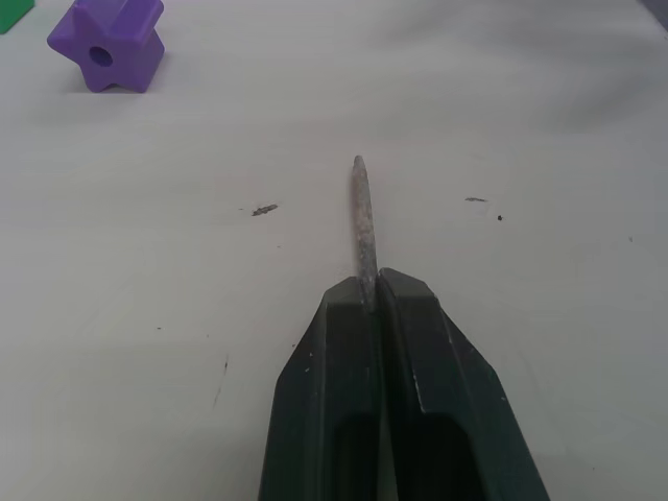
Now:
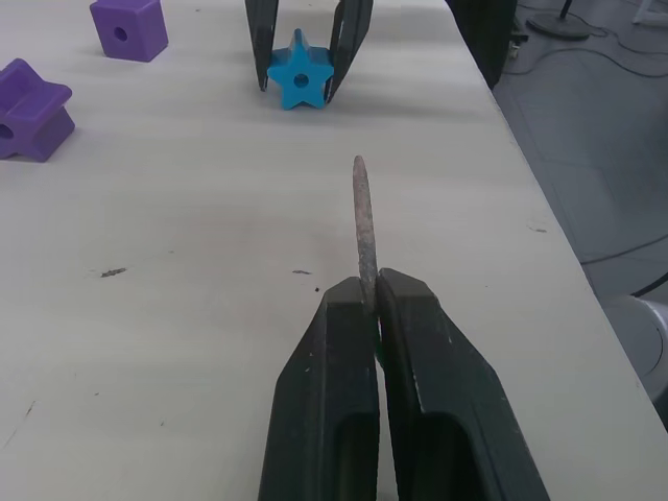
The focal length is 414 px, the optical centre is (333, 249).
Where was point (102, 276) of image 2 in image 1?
[254, 214]
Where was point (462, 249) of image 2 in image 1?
[644, 168]
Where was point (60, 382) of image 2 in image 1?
[249, 333]
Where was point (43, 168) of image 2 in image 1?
[145, 99]
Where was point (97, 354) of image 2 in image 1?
[278, 301]
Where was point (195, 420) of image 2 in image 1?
hidden
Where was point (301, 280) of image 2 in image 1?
[477, 209]
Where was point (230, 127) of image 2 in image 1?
[337, 42]
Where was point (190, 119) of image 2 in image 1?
[289, 35]
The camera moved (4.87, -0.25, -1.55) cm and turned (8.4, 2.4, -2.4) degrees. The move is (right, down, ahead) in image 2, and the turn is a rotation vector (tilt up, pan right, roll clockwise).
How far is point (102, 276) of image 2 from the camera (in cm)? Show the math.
In image 1: (254, 214)
Lens distortion: small
Corrected for the turn = (254, 214) rotated by (-8.4, -2.4, 2.4) degrees = (236, 271)
Disparity in x = 236 - 102 = 134 px
Pixels from centre = 236 - 333 = -97 px
Depth = (focal length · move right - pixels from centre · move ahead) / disparity = (414 · 4.87 - (-97) · (-1.55)) / 134 = (2016.18 - 150.35) / 134 = 1865.83 / 134 = 13.9 cm
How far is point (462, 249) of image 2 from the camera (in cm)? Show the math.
In image 1: (644, 168)
Lens distortion: small
Corrected for the turn = (644, 168) rotated by (-8.4, -2.4, 2.4) degrees = (615, 243)
Disparity in x = 615 - 462 = 153 px
Pixels from centre = 615 - 333 = 282 px
Depth = (focal length · move right - pixels from centre · move ahead) / disparity = (414 · 4.87 - 282 · (-1.55)) / 153 = (2016.18 - (-437.1)) / 153 = 2453.28 / 153 = 16.0 cm
